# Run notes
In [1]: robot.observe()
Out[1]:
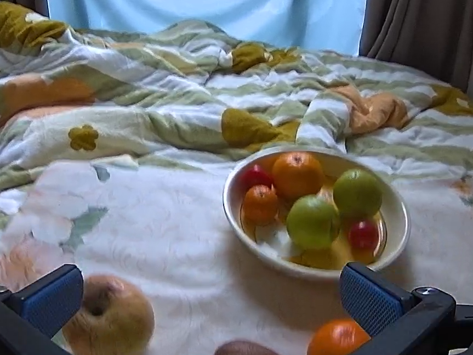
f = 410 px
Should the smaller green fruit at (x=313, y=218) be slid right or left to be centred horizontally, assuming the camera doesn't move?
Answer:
left
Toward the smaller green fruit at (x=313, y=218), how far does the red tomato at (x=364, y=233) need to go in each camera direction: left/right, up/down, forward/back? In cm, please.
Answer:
left 5.6 centimetres; up 1.7 centimetres; back 1.2 centimetres
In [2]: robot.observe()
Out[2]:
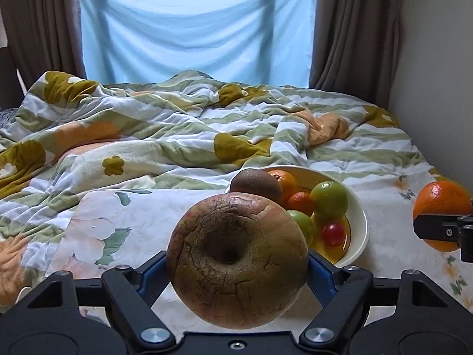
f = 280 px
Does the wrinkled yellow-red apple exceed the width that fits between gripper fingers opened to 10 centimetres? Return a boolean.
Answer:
false
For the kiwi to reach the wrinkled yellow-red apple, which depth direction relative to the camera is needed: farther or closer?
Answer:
closer
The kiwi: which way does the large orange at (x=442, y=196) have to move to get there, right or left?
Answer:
left
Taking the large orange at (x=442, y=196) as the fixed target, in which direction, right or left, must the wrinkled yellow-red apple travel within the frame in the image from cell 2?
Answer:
right
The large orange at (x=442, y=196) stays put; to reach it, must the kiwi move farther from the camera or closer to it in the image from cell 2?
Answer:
closer
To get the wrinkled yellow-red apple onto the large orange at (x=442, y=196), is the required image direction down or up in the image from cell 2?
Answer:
up
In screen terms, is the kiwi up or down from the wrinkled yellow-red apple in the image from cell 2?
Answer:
up
